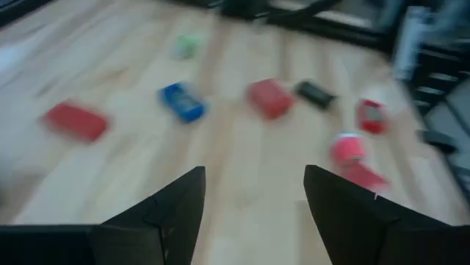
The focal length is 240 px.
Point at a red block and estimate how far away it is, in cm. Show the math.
Location: (272, 100)
Edges: (255, 83), (284, 113)
Size in the image = sqrt((284 - 255)**2 + (113 - 83)**2) = 42 px
Actual size ~ 6.4 cm
Depth = focal length * actual size / size in the image = 240 * 6.4 / 42 = 36.6 cm
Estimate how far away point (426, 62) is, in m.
0.595
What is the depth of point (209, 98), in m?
0.369
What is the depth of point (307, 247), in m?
0.244
